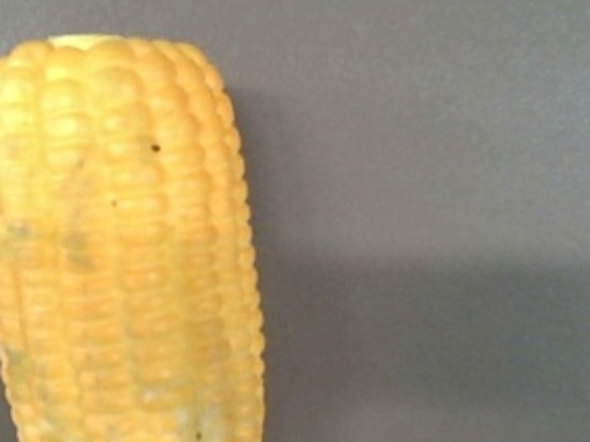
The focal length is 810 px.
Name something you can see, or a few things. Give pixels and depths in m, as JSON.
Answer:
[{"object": "corn", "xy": [119, 390], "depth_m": 0.131}]

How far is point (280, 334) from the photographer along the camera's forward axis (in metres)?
0.177

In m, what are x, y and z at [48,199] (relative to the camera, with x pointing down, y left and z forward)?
(-0.004, 0.040, 0.127)

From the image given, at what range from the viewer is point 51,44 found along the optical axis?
13.5 centimetres

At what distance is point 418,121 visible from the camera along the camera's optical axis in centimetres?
17.9

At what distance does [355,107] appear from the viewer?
0.176 m

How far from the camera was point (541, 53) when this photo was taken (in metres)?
0.182

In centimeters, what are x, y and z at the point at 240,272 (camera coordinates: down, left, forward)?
(0.9, 1.0, 14.2)

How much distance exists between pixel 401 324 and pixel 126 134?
0.266 feet

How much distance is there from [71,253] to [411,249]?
0.264ft

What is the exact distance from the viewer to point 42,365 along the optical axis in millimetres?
130

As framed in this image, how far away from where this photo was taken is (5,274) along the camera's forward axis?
13.0 cm

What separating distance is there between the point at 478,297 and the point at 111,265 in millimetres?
89

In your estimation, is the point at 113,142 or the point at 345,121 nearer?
the point at 113,142

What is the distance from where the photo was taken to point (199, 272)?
0.443 feet

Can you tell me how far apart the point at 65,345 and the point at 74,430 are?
0.015 metres

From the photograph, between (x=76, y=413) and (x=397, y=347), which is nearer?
(x=76, y=413)
